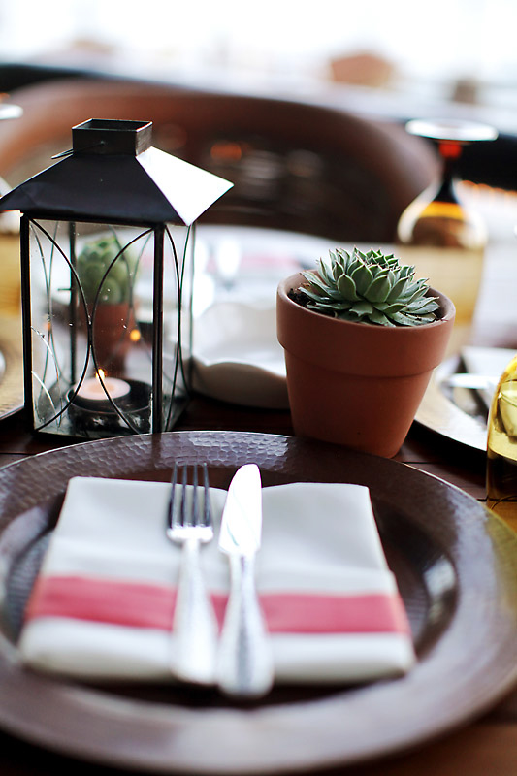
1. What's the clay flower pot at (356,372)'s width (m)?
around 0.096 meters
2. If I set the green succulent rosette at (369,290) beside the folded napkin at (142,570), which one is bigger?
the folded napkin
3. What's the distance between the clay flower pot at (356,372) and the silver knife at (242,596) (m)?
around 0.206 meters
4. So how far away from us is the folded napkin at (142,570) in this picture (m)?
around 0.596 meters
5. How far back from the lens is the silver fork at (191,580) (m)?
around 0.587 meters
